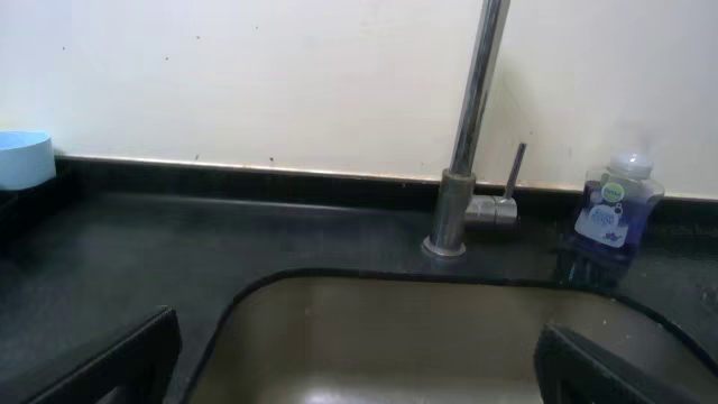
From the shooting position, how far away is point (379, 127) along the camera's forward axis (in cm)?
46.8

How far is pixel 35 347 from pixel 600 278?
53.2 cm

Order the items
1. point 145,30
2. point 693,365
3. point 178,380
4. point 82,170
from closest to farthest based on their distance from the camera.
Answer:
point 178,380
point 693,365
point 145,30
point 82,170

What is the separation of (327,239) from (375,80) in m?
0.199

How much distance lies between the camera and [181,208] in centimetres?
47.0

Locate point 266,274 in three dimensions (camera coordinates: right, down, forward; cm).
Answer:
(-9.1, 6.9, 36.8)

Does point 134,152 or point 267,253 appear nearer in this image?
point 267,253

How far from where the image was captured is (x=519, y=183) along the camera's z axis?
50.8 cm

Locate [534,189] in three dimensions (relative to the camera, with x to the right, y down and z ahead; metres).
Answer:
(0.243, -0.023, 0.502)

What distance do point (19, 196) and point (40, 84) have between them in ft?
0.483

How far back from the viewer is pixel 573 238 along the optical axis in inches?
18.50

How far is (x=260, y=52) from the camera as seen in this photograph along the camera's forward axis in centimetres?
42.6

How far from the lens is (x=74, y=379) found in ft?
0.213

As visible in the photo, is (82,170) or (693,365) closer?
(693,365)

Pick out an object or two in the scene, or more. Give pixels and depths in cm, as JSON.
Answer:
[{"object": "tap", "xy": [471, 124], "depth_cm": 36.4}, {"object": "soap bottle", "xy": [611, 213], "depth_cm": 43.3}]

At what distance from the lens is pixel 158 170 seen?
475 millimetres

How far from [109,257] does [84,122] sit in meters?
0.200

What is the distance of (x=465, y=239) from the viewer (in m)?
0.455
